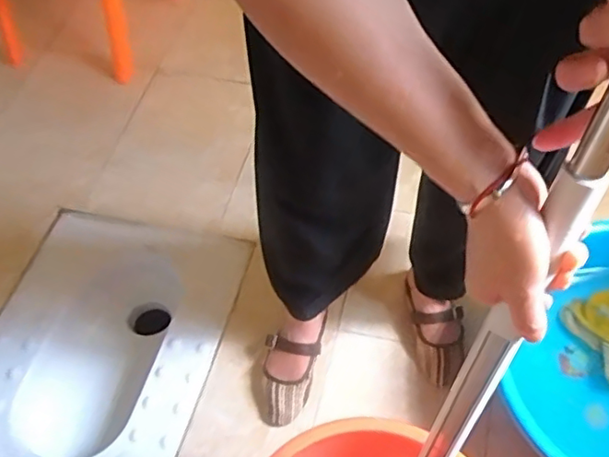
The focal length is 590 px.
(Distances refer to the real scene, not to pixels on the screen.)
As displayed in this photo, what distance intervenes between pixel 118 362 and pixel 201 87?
67.2cm

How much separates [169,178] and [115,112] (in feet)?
0.770

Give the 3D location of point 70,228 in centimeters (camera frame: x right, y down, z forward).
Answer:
(-48.2, 0.7, 130.0)

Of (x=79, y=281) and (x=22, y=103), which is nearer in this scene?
(x=79, y=281)

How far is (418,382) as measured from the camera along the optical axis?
1017 mm

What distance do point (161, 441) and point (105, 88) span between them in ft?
2.954

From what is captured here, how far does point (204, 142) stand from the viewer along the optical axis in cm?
140.4

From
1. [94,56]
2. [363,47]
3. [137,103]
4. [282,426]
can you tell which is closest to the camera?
[363,47]

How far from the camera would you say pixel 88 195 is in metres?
1.355

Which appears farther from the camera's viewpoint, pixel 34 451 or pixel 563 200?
pixel 34 451

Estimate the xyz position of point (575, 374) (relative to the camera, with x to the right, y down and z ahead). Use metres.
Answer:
(0.491, 0.264, 1.003)

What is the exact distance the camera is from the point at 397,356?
1.053 m

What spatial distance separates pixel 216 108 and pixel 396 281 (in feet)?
2.021

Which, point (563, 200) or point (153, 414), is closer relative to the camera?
point (563, 200)

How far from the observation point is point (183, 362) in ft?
3.582

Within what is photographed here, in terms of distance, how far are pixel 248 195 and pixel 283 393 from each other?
47.2 cm

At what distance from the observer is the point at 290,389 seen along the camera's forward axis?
1002mm

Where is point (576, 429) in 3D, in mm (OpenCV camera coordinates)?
(470, 347, 948)

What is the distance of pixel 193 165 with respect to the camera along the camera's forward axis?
137.6cm

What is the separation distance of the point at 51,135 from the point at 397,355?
962 mm

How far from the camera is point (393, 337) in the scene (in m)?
1.077

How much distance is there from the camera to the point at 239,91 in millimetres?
1467

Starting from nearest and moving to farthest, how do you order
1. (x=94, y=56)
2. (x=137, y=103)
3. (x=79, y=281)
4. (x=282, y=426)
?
(x=282, y=426) < (x=79, y=281) < (x=137, y=103) < (x=94, y=56)
